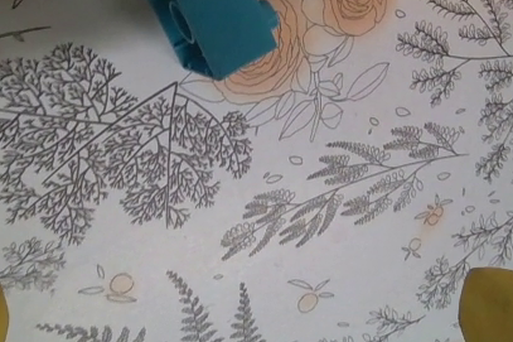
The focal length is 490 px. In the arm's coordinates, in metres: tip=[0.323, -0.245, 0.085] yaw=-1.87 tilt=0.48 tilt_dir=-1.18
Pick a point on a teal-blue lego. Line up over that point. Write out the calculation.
Teal-blue lego: at (217, 24)
Spot straight below the gripper: (150, 190)
Offset right in the picture ≈ 0.011 m
Offset up in the picture ≈ 0.052 m
Picture right, in the arm's axes = (cos(yaw), sin(yaw)) = (cos(-1.87), sin(-1.87)) = (-0.295, -0.956)
Picture up, in the arm's axes = (-sin(yaw), cos(yaw)) = (0.956, -0.295)
Move = offset right × picture right + offset up × picture up = 0.011 × (-0.295, -0.956) + 0.052 × (0.956, -0.295) = (0.046, -0.026) m
Target = tip + move = (0.323, -0.245) + (0.046, -0.026) = (0.369, -0.271) m
Distance to move = √(0.046² + (-0.026)²) = 0.053 m
Already lined up (within 0.02 m)? 0.053 ≥ 0.02, so no
